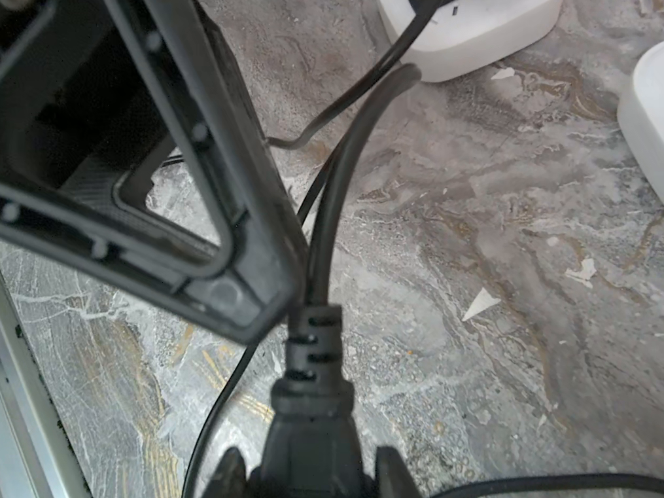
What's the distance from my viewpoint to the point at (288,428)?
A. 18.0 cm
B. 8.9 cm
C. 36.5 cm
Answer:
B
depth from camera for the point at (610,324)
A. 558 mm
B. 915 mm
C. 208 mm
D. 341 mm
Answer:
C
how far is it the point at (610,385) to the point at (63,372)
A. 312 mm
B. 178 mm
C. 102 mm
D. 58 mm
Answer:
A
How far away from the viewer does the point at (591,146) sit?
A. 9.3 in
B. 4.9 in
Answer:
A
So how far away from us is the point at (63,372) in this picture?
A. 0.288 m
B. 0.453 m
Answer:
A
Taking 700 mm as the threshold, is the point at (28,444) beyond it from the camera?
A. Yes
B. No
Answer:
B
